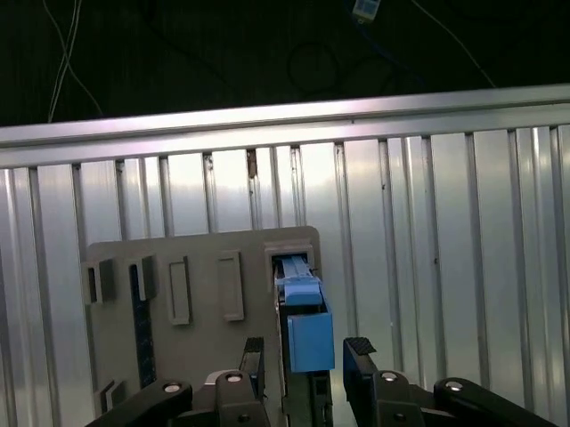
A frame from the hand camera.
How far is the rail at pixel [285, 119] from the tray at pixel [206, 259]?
0.144 meters

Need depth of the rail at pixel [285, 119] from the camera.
0.319 meters

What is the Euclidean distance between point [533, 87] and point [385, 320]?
0.252 meters

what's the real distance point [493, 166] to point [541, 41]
1.180 meters

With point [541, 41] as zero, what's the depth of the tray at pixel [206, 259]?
-0.834 meters

